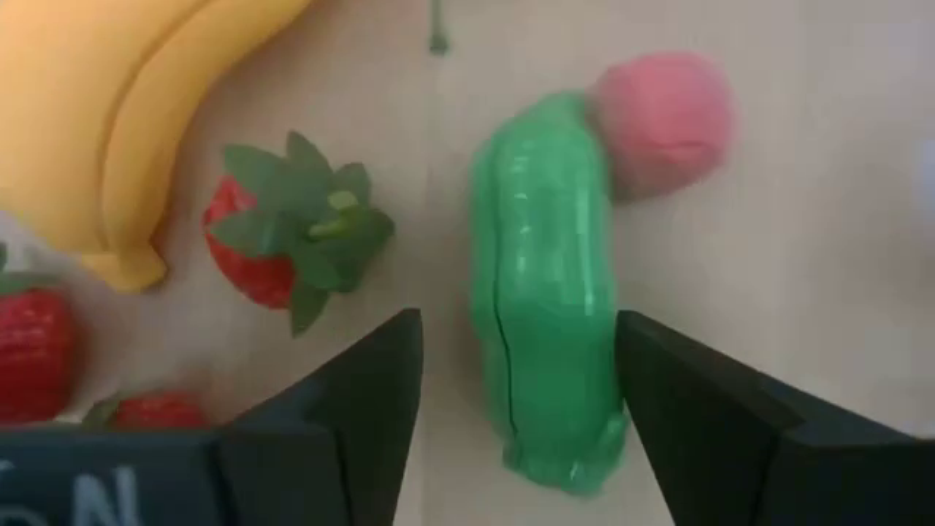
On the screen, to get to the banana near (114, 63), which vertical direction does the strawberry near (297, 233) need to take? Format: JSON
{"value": "up"}
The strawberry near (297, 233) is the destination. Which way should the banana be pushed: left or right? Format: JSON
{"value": "right"}
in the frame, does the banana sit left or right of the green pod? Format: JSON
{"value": "left"}
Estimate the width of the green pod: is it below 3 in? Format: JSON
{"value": true}
